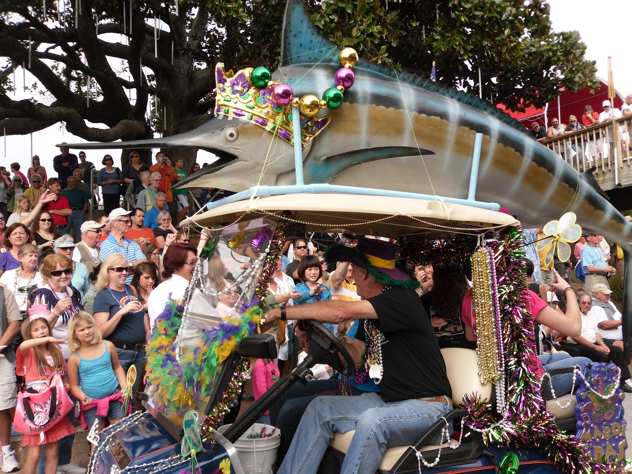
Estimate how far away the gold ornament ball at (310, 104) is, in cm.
330.5
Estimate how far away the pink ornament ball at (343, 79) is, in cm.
340.6
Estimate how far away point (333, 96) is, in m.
3.363
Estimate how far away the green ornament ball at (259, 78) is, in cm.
326.6
